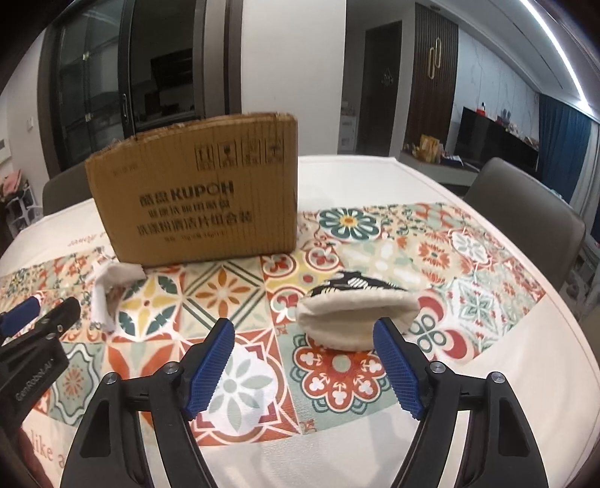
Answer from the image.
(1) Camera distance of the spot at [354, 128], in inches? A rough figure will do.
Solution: about 124in
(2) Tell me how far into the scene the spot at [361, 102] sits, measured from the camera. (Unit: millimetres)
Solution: about 2878mm
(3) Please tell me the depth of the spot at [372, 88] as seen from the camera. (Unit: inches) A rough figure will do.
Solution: about 100in
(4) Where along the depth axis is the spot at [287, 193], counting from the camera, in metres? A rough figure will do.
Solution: about 0.22m
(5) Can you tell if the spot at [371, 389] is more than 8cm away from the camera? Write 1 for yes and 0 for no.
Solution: 1
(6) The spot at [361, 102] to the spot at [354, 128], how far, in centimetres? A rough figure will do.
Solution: about 45cm
